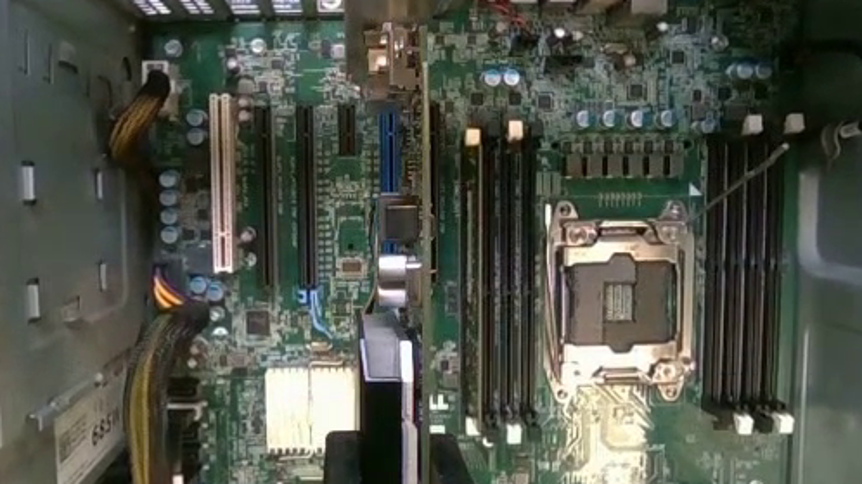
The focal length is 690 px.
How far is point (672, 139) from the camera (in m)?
0.337
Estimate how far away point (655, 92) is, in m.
0.335
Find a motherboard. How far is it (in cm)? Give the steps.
Location: (594, 292)
Edge pixels: (154, 257), (787, 266)
Apparent span = √((787 - 154)² + (266 - 257)²) = 633 px
Real span ≈ 31.7 cm
Depth = focal length × real span / apparent span = 690 × 31.7 / 633 = 34.6 cm
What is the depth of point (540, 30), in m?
0.330
